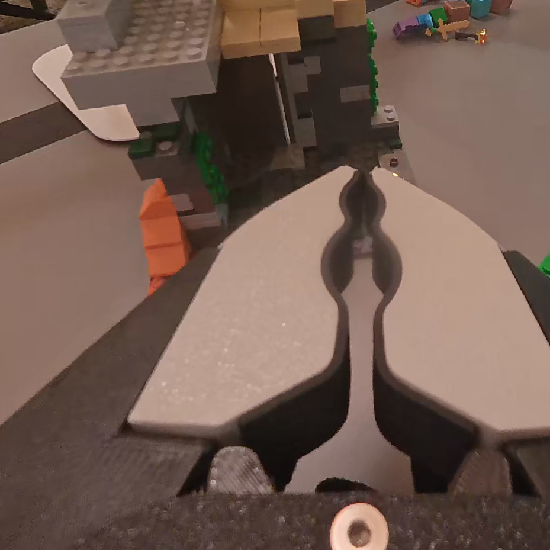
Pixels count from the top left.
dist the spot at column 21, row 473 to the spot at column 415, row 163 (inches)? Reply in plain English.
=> Between the spot at column 21, row 473 and the spot at column 415, row 163, the distance is 9.1 in.
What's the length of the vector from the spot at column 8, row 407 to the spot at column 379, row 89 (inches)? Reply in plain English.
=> Between the spot at column 8, row 407 and the spot at column 379, row 89, the distance is 10.1 in.
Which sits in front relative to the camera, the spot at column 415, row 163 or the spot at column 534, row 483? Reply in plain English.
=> Of the spot at column 415, row 163 and the spot at column 534, row 483, the lower depth value goes to the spot at column 534, row 483.
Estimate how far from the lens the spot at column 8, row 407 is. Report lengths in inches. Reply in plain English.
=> The z-distance from the camera to the spot at column 8, row 407 is 8.4 in.
